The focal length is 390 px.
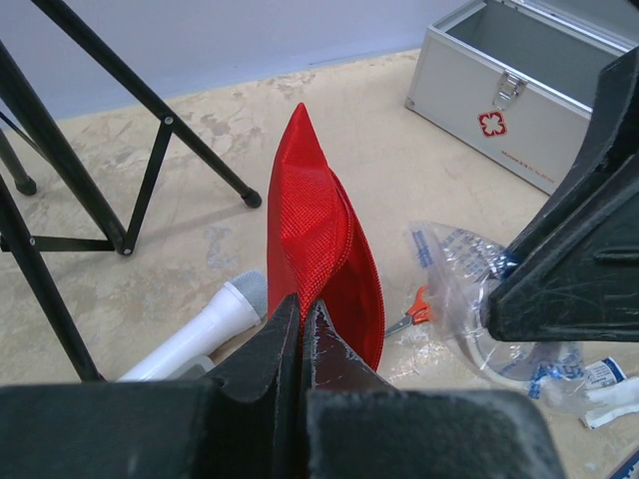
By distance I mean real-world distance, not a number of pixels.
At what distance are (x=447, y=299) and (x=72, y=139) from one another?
1.750ft

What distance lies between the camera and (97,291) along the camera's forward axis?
0.380 metres

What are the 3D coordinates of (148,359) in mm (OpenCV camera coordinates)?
(-146, 96, 317)

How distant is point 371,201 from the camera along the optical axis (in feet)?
1.536

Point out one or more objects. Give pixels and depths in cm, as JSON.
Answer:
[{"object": "red fabric pouch", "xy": [319, 235], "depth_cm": 14.6}]

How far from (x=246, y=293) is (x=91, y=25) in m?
0.399

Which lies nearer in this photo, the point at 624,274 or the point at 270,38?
the point at 624,274

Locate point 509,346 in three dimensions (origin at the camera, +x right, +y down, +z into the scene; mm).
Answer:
(55, 31, 116)

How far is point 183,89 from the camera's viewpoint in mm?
556

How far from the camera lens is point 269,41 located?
1.883 feet

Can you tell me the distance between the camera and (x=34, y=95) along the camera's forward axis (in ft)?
0.810

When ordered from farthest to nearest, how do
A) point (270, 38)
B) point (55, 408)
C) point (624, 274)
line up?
point (270, 38)
point (624, 274)
point (55, 408)

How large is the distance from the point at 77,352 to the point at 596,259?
329 mm

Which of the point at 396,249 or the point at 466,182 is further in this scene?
the point at 466,182

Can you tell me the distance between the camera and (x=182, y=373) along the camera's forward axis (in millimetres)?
312

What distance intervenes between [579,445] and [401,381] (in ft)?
0.530

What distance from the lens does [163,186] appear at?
45.7 centimetres

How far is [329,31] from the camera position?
1.977ft
